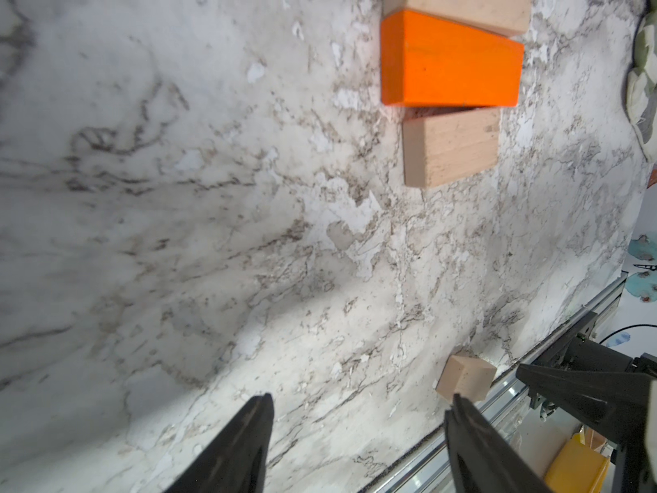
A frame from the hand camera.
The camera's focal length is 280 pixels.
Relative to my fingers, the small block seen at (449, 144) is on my right.
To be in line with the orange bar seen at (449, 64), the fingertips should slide 40 mm to the right.
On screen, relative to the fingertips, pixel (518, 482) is lower.
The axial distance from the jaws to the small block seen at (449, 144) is 75 mm.
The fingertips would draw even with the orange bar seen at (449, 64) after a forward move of 77 mm.
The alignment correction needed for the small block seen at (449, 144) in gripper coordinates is 44 mm to the right and 71 mm up.
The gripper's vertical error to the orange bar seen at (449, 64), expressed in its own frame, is 101 mm up.
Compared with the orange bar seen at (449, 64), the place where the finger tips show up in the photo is lower.
